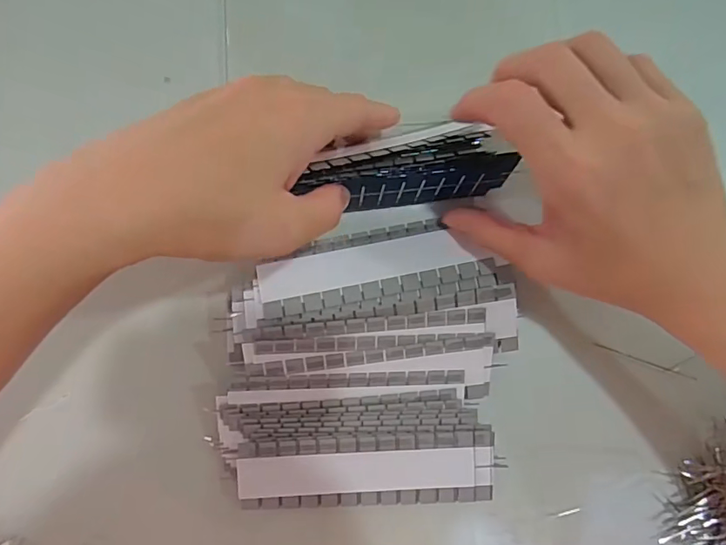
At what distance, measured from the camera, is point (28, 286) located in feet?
0.514

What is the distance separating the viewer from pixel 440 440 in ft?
0.889

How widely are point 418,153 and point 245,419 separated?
16.5cm

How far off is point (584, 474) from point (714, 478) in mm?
69

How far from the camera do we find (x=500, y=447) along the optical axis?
275 millimetres

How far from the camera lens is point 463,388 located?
27.4 cm

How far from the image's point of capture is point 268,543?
27.0 cm

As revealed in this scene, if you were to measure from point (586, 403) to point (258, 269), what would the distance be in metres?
0.198

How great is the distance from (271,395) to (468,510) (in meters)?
0.124

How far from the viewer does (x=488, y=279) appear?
0.270m

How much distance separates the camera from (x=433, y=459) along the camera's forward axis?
0.271 m

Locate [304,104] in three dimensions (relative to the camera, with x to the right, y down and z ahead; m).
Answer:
(-0.024, -0.069, 0.208)

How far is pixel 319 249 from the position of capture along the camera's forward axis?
27.6cm

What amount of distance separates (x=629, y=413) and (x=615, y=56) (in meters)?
0.193

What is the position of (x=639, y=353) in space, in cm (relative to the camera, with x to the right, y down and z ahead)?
(16.0, 4.6, 29.2)

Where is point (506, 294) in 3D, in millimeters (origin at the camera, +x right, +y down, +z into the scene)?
(74, 11, 261)

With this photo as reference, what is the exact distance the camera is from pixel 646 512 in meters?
0.282

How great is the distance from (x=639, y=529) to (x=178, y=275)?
295 mm
